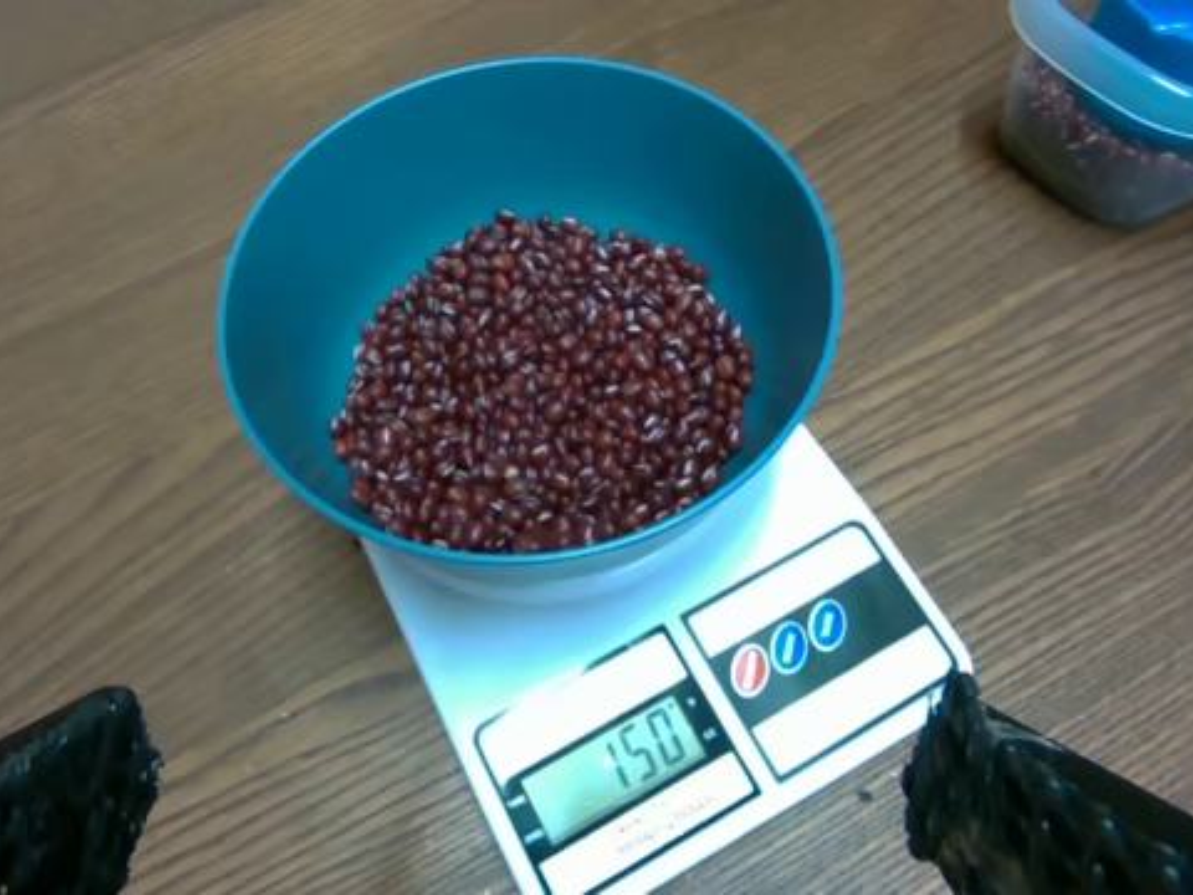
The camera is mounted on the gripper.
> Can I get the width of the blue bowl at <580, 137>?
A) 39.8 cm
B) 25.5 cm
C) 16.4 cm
C) 16.4 cm
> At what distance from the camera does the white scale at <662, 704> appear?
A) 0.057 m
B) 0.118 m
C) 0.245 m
C) 0.245 m
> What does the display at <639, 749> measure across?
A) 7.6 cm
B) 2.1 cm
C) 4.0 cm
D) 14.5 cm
B) 2.1 cm
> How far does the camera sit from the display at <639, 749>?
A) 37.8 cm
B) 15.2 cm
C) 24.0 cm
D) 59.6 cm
C) 24.0 cm
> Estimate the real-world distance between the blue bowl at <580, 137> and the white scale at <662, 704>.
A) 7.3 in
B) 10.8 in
A) 7.3 in
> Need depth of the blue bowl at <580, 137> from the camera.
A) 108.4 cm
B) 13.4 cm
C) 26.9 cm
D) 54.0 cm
C) 26.9 cm
